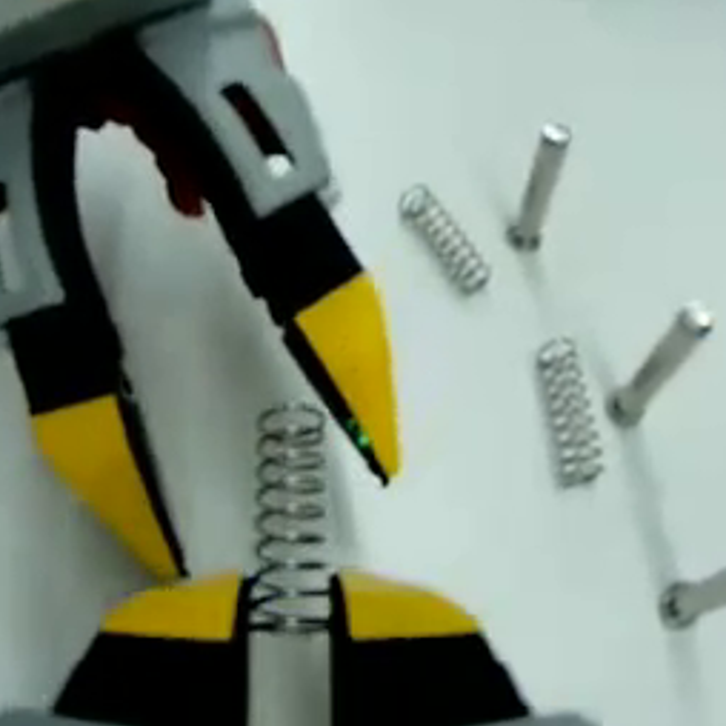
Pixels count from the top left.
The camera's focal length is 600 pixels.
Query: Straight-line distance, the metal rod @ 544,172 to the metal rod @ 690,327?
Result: 86 millimetres
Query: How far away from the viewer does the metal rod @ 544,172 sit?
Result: 211 millimetres
